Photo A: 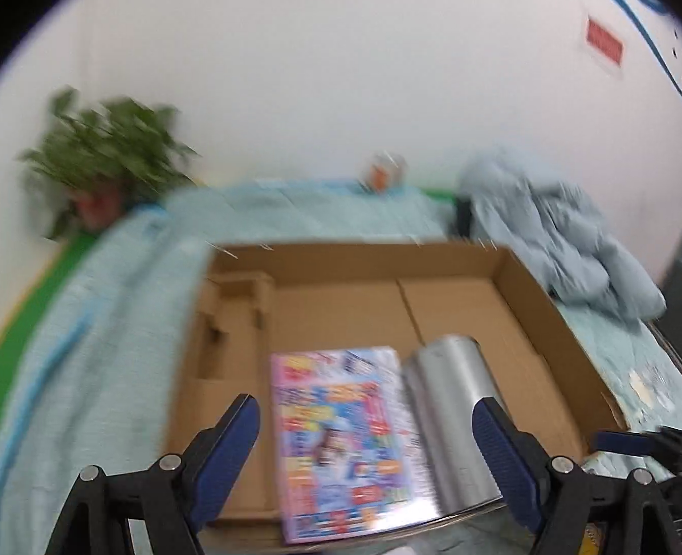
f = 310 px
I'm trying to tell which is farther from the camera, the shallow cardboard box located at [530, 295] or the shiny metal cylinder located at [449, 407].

The shallow cardboard box is the farther one.

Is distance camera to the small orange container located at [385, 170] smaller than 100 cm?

Yes

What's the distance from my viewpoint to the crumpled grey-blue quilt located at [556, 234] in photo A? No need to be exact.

Estimated at 46 cm.

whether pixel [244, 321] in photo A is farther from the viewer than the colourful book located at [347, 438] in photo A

Yes

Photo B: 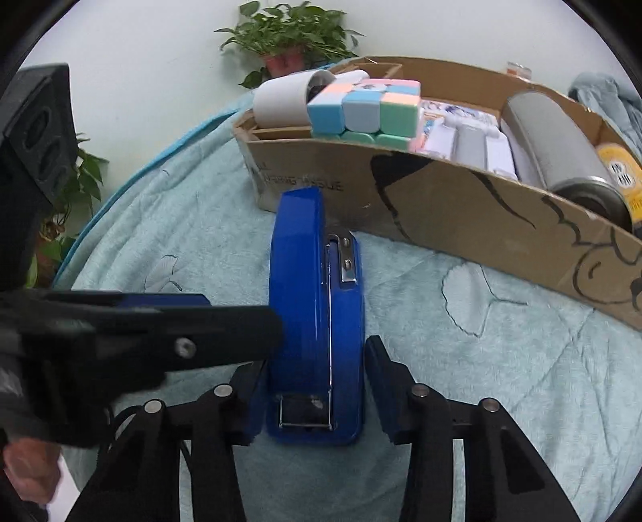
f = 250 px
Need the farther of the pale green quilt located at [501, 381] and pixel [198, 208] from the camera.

I'd go with pixel [198, 208].

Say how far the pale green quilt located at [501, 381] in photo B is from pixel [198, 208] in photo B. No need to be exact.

roughly 25 cm

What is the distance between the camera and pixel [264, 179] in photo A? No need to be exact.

Estimated at 83 cm.

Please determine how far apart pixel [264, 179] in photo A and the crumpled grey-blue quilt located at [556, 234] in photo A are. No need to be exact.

Just about 72 cm.

